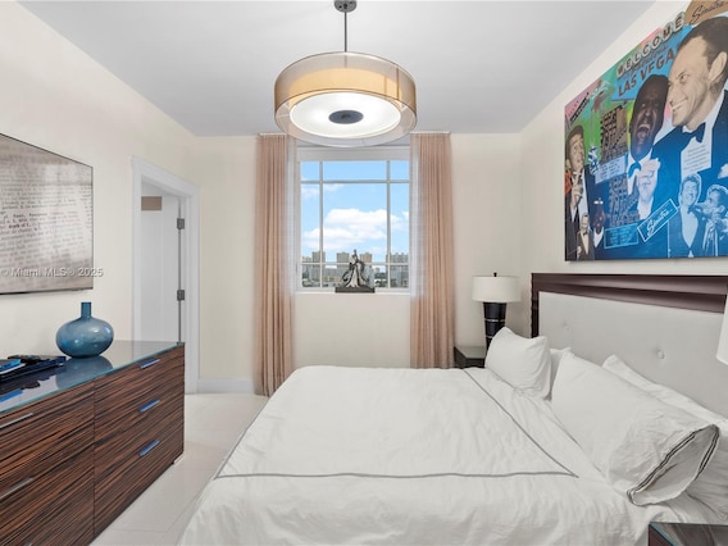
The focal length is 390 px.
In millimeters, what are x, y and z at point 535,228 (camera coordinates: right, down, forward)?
(1532, -398, 3568)

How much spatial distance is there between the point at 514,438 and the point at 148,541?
5.88 ft

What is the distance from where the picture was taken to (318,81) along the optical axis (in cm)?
163

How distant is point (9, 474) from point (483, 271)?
3689 mm

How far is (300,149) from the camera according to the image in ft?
13.3

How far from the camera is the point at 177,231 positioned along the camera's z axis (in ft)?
13.0

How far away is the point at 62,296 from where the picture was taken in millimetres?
2261

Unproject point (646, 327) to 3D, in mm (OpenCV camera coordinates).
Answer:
(1339, 259, 1907)

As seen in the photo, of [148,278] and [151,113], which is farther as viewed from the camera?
[148,278]

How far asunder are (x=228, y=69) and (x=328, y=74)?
1449mm

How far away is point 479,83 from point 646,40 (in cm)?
107

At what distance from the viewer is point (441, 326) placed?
12.6ft

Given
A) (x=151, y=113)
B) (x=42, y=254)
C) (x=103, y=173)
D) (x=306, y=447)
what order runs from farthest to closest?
1. (x=151, y=113)
2. (x=103, y=173)
3. (x=42, y=254)
4. (x=306, y=447)

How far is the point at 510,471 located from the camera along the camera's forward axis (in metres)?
1.46

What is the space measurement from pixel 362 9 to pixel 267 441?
2224mm

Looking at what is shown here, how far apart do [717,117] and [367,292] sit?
113 inches

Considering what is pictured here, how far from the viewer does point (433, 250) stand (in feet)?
12.7

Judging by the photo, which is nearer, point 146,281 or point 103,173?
point 103,173

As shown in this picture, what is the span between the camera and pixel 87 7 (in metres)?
2.01

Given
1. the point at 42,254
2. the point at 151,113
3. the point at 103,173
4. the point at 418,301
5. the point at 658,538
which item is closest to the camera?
the point at 658,538

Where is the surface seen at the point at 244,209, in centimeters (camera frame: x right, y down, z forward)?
(-125, -66, 399)

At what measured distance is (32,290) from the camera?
79.5 inches
